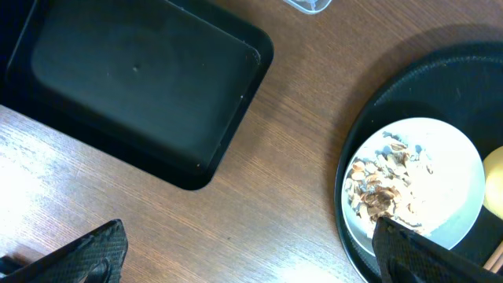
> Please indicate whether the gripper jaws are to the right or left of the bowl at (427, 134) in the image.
left
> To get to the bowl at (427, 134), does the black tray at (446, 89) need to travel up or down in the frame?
down
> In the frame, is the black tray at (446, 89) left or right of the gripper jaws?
right
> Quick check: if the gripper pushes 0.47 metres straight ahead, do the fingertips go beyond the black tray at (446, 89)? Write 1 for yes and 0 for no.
1
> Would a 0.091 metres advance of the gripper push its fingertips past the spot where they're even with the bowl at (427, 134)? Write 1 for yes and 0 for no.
0
